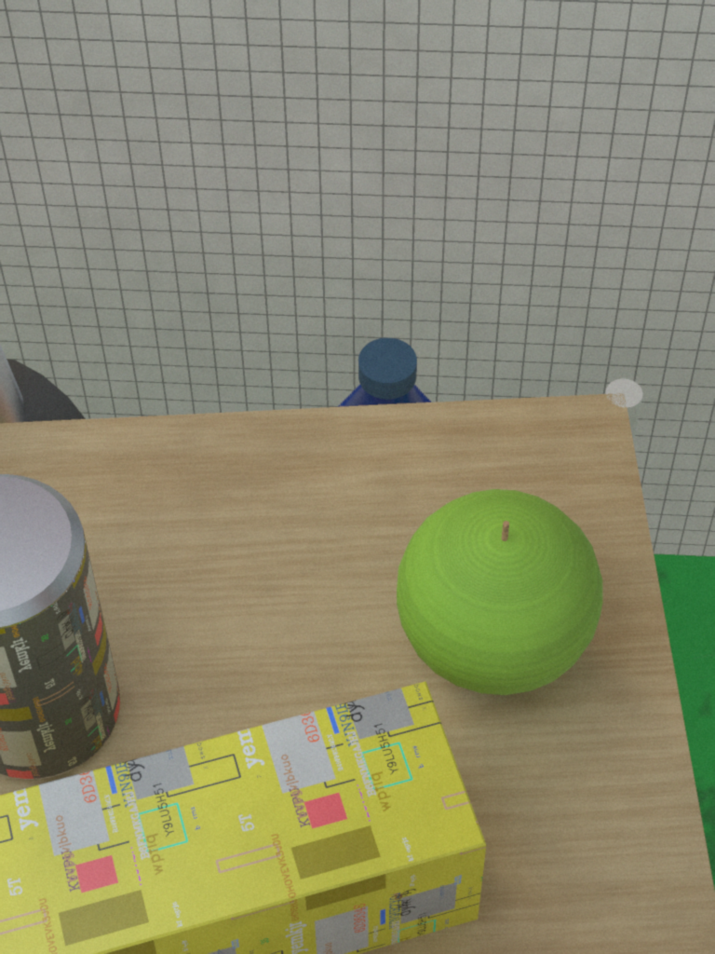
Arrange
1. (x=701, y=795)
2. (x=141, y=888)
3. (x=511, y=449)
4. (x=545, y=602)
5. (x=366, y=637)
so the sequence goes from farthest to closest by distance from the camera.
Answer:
1. (x=701, y=795)
2. (x=511, y=449)
3. (x=366, y=637)
4. (x=545, y=602)
5. (x=141, y=888)

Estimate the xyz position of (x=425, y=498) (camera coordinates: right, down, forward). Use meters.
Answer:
(0.030, 0.010, 0.805)

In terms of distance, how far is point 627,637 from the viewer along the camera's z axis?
0.763m

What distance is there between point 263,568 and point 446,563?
0.111 meters

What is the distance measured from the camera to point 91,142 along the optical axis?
1.312 meters

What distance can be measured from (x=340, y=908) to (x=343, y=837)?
2.7cm

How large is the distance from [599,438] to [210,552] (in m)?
0.182

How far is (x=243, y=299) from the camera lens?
1440mm

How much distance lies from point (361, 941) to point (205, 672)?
0.451ft

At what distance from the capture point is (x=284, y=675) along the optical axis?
754 mm

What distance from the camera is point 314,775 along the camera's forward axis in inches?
25.68

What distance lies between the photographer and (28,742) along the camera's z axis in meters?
0.697

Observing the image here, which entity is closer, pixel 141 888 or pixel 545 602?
pixel 141 888

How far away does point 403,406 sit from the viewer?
0.836m

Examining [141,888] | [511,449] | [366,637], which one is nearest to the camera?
[141,888]

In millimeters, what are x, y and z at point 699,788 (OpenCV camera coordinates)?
(192, 175, 1028)

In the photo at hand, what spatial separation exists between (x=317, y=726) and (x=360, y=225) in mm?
755

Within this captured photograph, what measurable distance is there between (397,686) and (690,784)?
123mm

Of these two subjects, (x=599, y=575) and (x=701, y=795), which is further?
(x=701, y=795)

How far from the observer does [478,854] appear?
64.2 centimetres

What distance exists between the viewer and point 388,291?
1.423 metres

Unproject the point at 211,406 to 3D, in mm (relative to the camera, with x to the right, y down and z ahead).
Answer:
(-124, -60, 1554)
